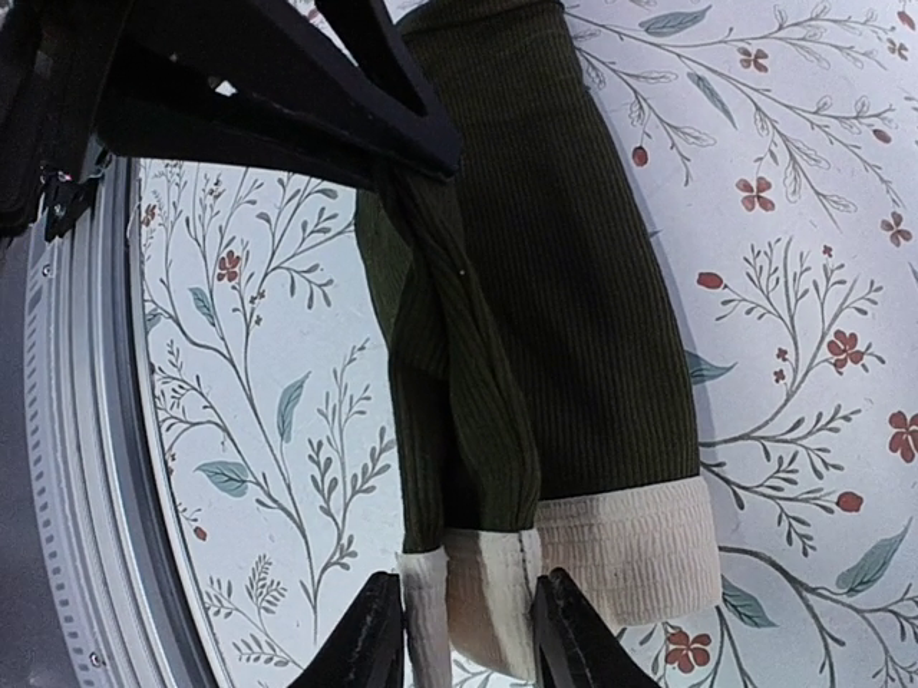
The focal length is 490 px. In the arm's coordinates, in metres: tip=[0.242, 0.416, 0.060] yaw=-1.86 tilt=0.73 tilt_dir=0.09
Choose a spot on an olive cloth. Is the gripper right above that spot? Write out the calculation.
Olive cloth: at (550, 268)
Where the gripper would land: (473, 585)
Error right in the image ≈ 0.015 m
Error up in the image ≈ 0.083 m
Image right, in the arm's axes = (cos(yaw), sin(yaw)) = (cos(-1.86), sin(-1.86)) = (-0.285, -0.958)
Image up, in the arm's axes = (-sin(yaw), cos(yaw)) = (0.958, -0.285)
Move = error right * image right + error up * image up = 0.015 * (-0.285, -0.958) + 0.083 * (0.958, -0.285) = (0.075, -0.038) m
Goal = tip + move = (0.242, 0.416) + (0.075, -0.038) = (0.317, 0.378) m
Length of the move = sqrt(0.075^2 + (-0.038)^2) = 0.084 m
Lined up (within 0.02 m)? 0.084 >= 0.02, so no
